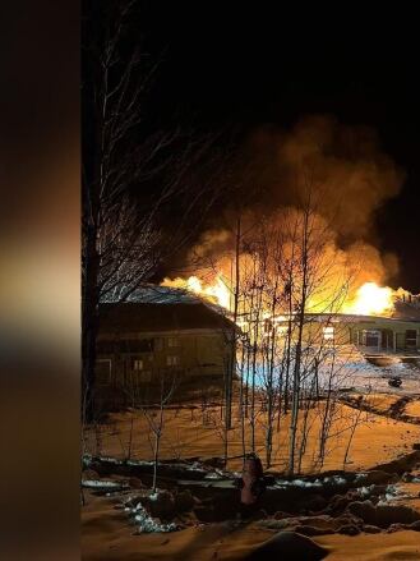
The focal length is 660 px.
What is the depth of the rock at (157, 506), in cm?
638.3
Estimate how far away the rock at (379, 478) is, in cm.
753.1
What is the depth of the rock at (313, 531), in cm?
574.0
